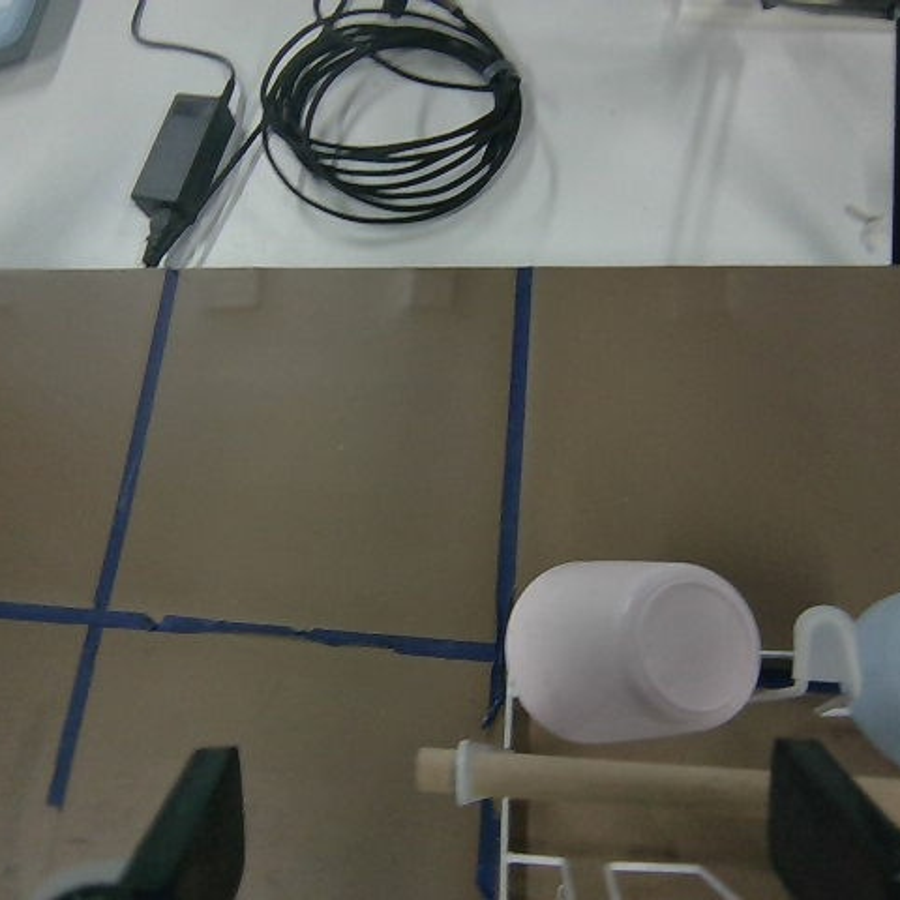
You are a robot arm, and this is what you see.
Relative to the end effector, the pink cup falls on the right.
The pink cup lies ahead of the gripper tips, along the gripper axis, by 5.4 inches.
